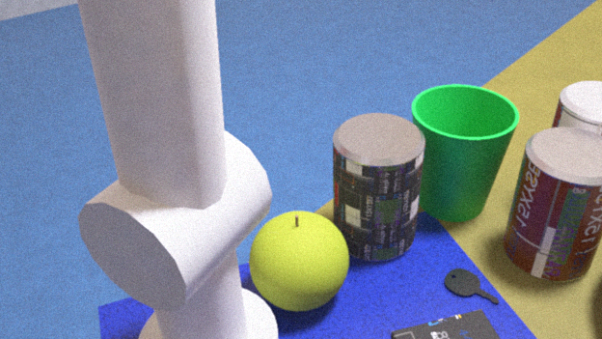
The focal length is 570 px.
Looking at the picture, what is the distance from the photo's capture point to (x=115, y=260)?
12.27 inches

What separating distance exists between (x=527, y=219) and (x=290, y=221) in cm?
18.8

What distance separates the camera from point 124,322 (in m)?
0.450

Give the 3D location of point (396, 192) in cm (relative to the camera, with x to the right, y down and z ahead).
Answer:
(7.5, 1.8, 44.1)

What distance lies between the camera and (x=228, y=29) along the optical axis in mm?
2800

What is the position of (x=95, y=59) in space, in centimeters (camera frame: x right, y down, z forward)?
(-8.8, -4.7, 24.6)

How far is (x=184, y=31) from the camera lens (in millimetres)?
234

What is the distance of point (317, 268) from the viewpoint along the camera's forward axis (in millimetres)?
409

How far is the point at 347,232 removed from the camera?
47.8 centimetres

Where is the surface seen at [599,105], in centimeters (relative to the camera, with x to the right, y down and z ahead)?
(24.3, -5.2, 45.1)

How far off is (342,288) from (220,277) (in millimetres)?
161

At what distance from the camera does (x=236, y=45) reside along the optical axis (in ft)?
8.677

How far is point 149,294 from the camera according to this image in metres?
0.313

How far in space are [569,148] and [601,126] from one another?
4.1 cm

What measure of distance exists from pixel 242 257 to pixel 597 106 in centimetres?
121.1

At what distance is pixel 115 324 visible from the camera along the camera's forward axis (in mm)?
449
